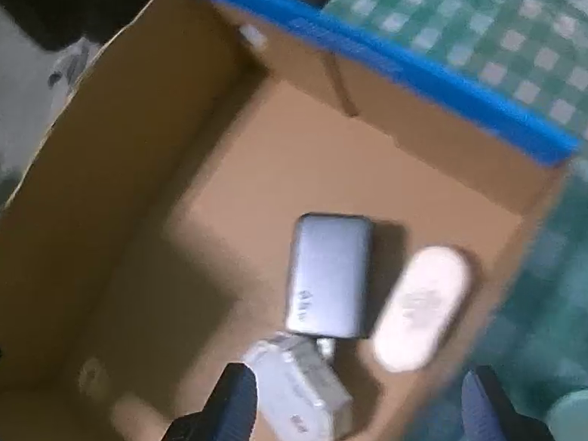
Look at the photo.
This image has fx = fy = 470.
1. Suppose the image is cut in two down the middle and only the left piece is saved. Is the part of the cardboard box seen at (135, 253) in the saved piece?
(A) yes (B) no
(A) yes
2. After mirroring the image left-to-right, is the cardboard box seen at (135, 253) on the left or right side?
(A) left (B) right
(B) right
